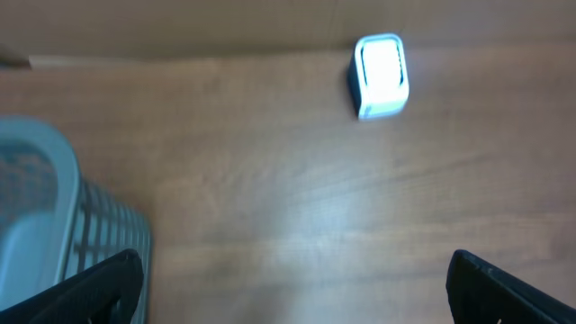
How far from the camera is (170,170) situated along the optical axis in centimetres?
53.3

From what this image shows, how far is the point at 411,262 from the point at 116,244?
44.4 cm

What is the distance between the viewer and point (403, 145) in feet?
1.834

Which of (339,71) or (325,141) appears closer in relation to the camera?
(325,141)

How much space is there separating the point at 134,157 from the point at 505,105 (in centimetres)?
73.8

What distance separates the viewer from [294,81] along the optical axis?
597 millimetres

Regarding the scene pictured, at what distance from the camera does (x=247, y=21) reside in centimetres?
54.3

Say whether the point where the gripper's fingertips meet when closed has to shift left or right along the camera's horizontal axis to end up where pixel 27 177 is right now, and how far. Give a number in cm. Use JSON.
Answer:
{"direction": "left", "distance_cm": 30.1}

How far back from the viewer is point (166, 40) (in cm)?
58.3

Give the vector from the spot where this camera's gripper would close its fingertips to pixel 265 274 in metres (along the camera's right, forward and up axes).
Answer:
(-0.037, 0.387, -0.150)

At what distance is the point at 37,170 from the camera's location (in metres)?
0.316

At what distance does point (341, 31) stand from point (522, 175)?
0.442 meters

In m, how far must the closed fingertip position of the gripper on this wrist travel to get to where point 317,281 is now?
0.421

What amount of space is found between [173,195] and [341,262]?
0.315m

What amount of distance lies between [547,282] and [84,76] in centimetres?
93.9

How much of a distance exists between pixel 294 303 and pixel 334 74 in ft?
1.444

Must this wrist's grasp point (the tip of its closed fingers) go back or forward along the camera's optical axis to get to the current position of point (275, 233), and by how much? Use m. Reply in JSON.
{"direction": "forward", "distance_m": 0.408}

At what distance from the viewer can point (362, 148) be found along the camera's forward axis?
555 millimetres

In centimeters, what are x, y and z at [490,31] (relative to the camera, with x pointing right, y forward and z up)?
(42.0, 60.4, 27.5)

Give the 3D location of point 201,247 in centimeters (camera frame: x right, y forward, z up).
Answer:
(-14.8, 49.3, -14.2)

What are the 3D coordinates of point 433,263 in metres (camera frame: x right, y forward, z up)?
(0.245, 0.493, -0.171)

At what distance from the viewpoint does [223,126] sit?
0.563 metres

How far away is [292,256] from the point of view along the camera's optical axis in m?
0.492

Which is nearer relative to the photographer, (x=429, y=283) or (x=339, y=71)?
(x=429, y=283)

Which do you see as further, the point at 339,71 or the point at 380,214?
the point at 339,71
